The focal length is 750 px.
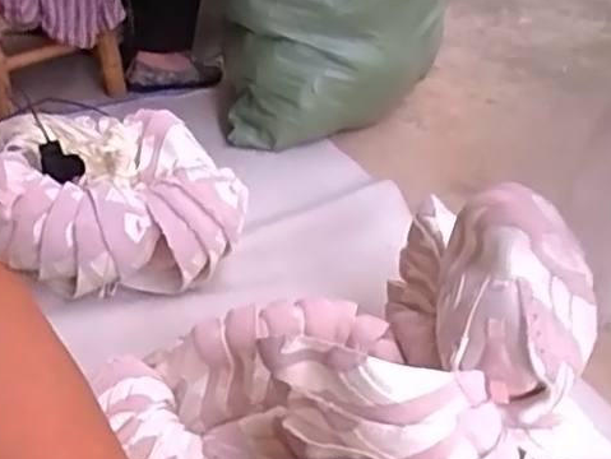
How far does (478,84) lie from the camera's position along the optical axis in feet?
5.91

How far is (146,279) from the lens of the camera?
1.10 meters

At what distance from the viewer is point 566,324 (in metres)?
0.71

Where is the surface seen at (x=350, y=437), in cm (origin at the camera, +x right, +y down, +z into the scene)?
(3.7, 18.1, 67.3)

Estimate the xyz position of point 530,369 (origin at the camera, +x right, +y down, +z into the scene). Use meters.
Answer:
(0.205, 0.127, 0.718)

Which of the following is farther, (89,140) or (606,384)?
(89,140)

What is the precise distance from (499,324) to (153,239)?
1.649 ft

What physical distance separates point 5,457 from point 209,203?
2.670 ft

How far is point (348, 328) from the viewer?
87.4cm

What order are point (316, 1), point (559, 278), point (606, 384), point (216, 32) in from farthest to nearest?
point (216, 32) > point (316, 1) > point (606, 384) > point (559, 278)

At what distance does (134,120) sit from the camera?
48.92 inches

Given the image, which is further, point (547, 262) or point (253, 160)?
point (253, 160)

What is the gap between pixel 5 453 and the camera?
0.839ft

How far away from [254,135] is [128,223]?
0.47 metres

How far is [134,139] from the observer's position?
3.677 feet

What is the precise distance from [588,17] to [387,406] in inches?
77.50

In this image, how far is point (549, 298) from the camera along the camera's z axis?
2.382 feet

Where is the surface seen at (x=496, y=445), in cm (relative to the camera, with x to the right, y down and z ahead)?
(16.3, 18.5, 67.4)

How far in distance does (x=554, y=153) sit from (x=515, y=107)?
23.3cm

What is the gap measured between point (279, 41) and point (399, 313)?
25.72 inches

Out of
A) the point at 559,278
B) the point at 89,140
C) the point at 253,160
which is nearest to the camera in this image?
the point at 559,278

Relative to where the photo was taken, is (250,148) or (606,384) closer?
(606,384)

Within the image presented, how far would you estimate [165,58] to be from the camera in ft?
5.37
